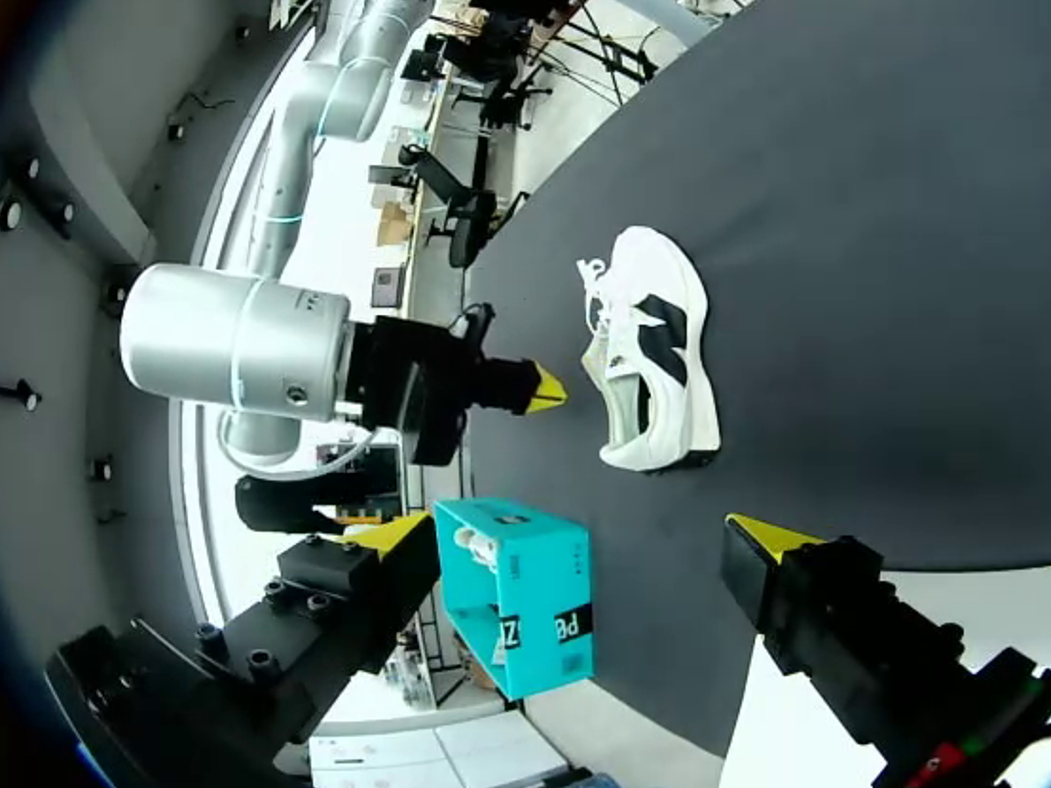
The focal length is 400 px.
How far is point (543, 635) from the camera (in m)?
0.51
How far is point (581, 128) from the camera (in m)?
2.22
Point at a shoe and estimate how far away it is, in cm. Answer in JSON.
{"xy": [645, 304], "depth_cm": 41.5}
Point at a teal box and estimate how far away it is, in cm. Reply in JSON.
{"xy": [532, 606], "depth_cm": 51.5}
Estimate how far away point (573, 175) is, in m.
0.70
